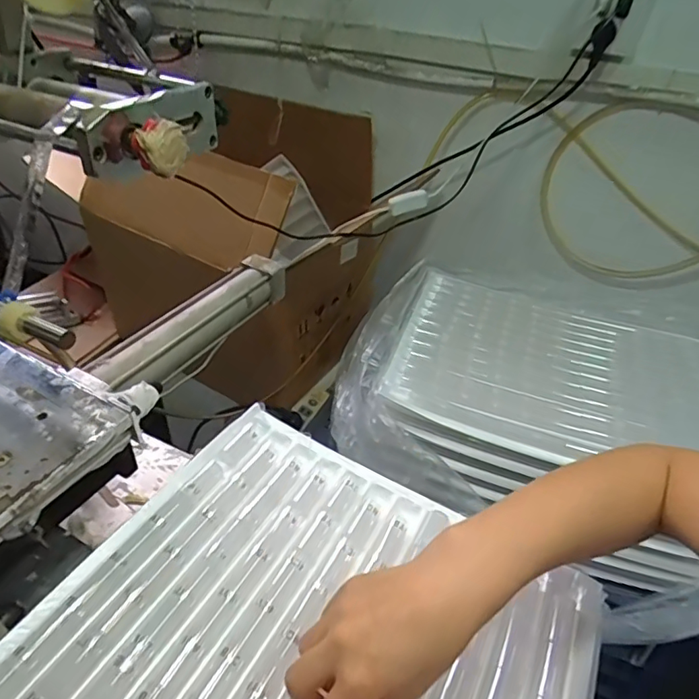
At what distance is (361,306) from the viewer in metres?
1.123

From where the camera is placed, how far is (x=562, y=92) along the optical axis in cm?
83.7

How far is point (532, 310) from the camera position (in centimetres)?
82.5

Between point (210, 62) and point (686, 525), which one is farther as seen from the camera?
point (210, 62)

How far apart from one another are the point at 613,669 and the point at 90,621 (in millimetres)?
791

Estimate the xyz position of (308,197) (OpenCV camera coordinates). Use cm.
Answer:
(-8.6, -31.5, 108.5)

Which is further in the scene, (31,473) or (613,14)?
(613,14)

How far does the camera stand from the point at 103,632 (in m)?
0.344

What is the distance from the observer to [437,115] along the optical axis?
3.281 feet

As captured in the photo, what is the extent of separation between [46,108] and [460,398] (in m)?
0.508

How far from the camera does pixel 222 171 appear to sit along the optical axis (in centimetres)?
82.2

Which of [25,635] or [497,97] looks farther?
[497,97]

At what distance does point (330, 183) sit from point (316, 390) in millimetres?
416

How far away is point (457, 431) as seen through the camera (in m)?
0.625

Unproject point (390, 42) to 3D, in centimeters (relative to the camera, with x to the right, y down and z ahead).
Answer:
(7.3, -54.9, 93.4)

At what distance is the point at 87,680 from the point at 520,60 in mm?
951

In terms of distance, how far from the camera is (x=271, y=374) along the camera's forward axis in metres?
1.018

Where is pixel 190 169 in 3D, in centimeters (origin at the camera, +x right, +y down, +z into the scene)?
(-25.1, -28.5, 82.6)

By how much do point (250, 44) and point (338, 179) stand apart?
31.0 cm

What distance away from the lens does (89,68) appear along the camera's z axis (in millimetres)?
469

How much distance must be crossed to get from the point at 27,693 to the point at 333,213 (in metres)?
0.928

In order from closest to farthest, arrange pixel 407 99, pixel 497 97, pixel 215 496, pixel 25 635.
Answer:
pixel 25 635, pixel 215 496, pixel 497 97, pixel 407 99

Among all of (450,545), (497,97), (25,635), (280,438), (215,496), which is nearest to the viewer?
(450,545)
